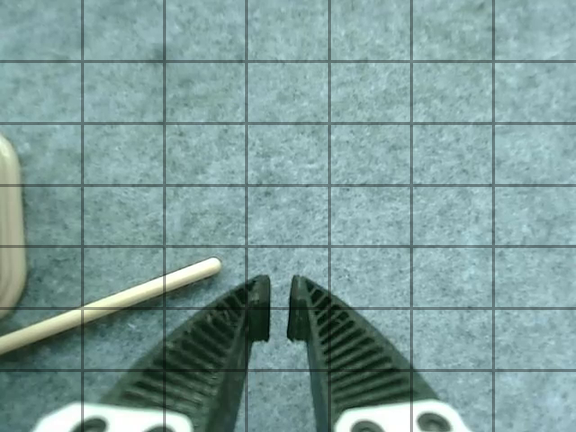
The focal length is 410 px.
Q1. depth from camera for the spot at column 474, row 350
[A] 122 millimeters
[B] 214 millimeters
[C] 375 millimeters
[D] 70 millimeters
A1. [B] 214 millimeters

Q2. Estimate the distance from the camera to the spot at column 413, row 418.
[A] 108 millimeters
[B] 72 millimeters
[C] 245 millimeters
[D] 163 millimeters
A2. [B] 72 millimeters

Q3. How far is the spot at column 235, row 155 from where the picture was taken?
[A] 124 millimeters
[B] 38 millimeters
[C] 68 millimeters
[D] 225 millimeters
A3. [D] 225 millimeters

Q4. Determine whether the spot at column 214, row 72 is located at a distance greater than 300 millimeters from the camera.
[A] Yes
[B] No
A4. [B] No

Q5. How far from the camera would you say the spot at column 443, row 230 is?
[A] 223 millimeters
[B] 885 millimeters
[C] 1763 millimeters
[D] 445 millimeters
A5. [A] 223 millimeters

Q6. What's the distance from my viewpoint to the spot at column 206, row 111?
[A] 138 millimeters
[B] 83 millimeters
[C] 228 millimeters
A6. [C] 228 millimeters

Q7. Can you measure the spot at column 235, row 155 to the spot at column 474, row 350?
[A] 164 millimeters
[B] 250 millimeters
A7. [A] 164 millimeters

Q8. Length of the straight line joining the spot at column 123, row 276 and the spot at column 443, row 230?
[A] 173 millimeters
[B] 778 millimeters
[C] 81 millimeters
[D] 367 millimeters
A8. [A] 173 millimeters

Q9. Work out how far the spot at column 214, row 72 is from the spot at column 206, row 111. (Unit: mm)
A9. 23 millimeters

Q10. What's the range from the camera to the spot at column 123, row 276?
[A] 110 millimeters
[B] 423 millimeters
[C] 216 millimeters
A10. [C] 216 millimeters

